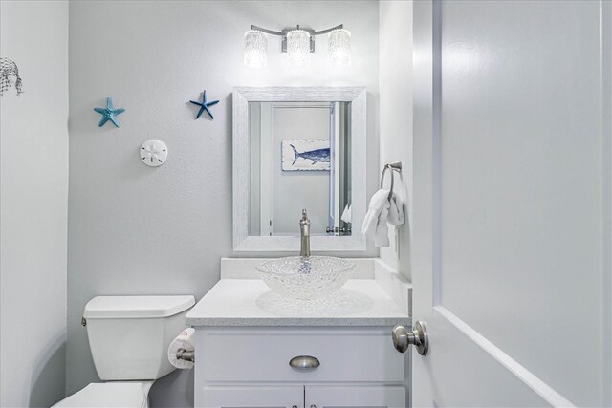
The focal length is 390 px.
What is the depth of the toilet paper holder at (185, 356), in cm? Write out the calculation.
Edges: (175, 354), (194, 358)
Real size ≈ 7.3 cm
Apparent size = √((194 − 175)² + (358 − 354)²) = 19 px
Distance = focal length × real size ÷ apparent size = 390 × 7.3 ÷ 19 = 149.8 cm
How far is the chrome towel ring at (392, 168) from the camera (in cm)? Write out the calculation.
Edges: (401, 162), (387, 199)
Real size ≈ 14.9 cm
Apparent size = √((401 − 387)² + (199 − 162)²) = 40 px
Distance = focal length × real size ÷ apparent size = 390 × 14.9 ÷ 40 = 145.3 cm
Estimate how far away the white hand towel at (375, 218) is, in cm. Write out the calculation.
Edges: (378, 189), (378, 248)
Real size ≈ 21.1 cm
Apparent size = 248 − 189 = 59 px
Distance = focal length × real size ÷ apparent size = 390 × 21.1 ÷ 59 = 139.5 cm
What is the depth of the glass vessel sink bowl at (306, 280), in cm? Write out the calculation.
Edges: (257, 270), (353, 270)
Real size ≈ 34.2 cm
Apparent size = 353 − 257 = 96 px
Distance = focal length × real size ÷ apparent size = 390 × 34.2 ÷ 96 = 138.9 cm
